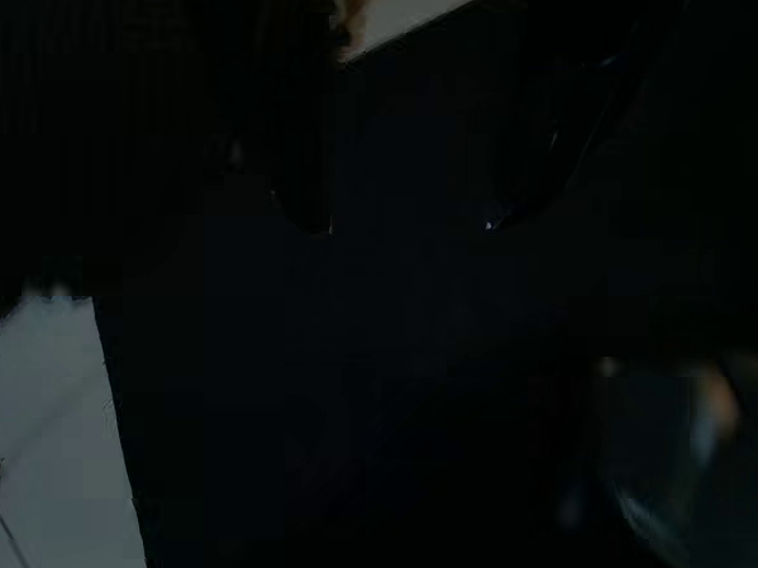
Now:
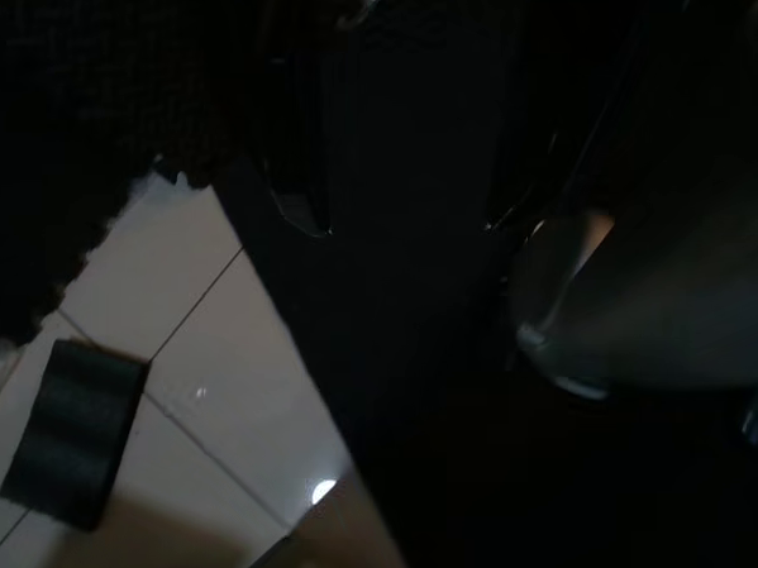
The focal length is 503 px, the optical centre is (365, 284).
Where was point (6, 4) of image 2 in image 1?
out of view
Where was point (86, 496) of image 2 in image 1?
out of view
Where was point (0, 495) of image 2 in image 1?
out of view
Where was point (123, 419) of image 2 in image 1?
out of view
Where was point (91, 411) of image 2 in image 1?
out of view
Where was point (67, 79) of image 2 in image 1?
out of view
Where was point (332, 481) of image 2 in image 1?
out of view
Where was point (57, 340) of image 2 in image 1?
out of view
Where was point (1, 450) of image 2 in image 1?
out of view
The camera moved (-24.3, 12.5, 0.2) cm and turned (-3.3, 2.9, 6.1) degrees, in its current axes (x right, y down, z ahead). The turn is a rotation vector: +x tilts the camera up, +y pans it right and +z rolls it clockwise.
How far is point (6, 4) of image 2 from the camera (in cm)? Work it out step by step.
In image 1: out of view, so can't triangulate
Depth by eye ≈ 45.5 cm
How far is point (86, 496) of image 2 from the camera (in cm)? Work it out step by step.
In image 1: out of view, so can't triangulate
Depth by eye ≈ 64.6 cm
